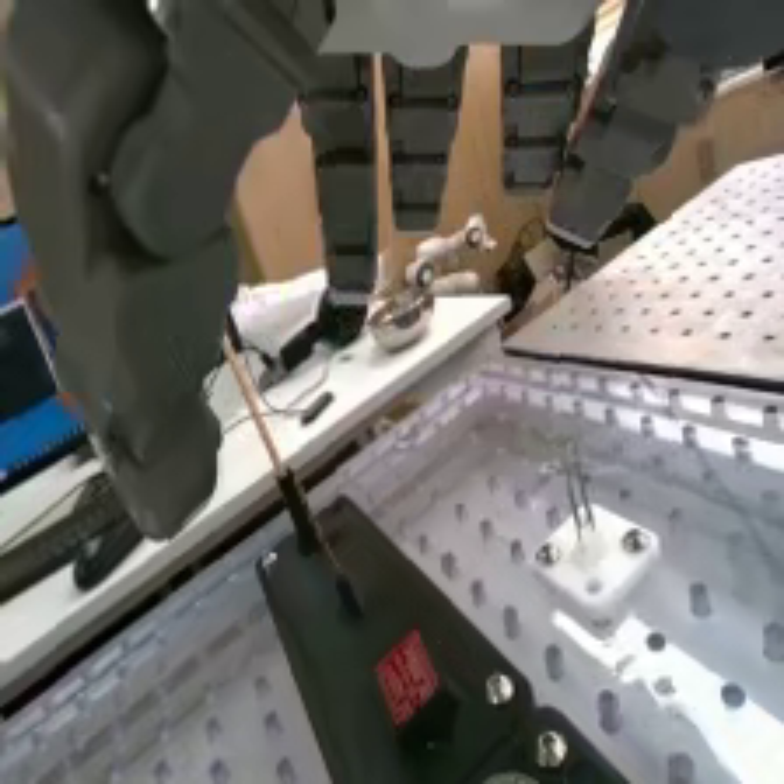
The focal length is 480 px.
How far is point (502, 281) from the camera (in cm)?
310.8
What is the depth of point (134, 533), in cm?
62.4
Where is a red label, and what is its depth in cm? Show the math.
Location: (407, 677)
Endpoints: (383, 687), (432, 668)
Span in pixels = sqrt((432 - 383)^2 + (687 - 668)^2) = 53 px
Physical span ≈ 1.8 cm
Depth = focal length * physical span / span in pixels = 480 * 1.8 / 53 = 16.3 cm
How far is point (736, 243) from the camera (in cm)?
40.8
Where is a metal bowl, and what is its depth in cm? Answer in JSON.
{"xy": [400, 320], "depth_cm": 80.0}
